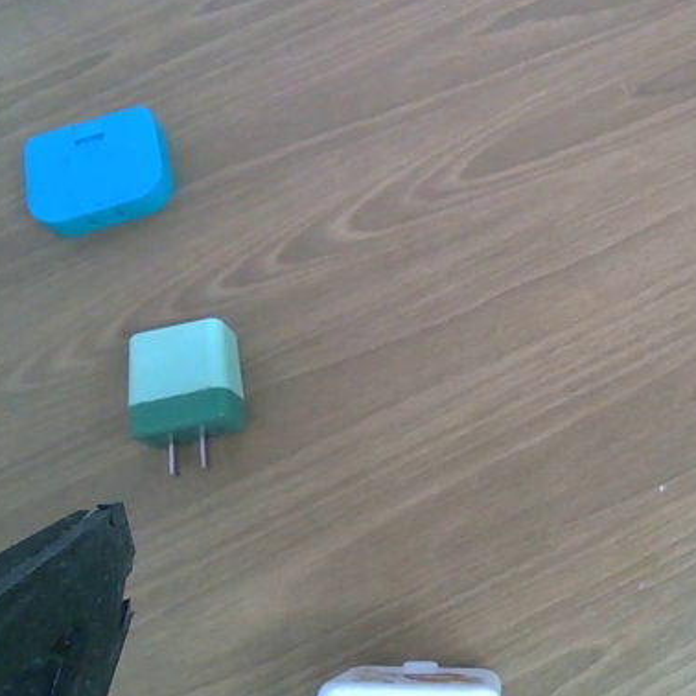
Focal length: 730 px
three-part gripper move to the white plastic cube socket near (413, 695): Left: 1 centimetre; down: 13 centimetres; forward: 7 centimetres.
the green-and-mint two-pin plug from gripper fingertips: 22 centimetres.
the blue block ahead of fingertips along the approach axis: 26 centimetres.
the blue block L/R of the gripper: Left.
